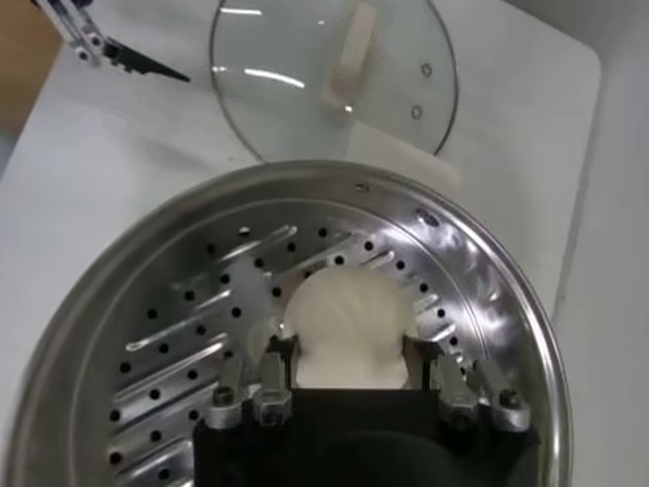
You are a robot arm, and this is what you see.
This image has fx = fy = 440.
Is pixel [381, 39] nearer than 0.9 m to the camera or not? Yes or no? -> Yes.
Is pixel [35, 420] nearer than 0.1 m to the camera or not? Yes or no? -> No.
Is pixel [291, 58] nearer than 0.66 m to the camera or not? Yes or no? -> Yes.
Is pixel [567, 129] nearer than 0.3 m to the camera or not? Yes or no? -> No.
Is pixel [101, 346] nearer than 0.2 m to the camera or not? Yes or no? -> No.
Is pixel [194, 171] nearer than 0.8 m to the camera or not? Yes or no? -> Yes.
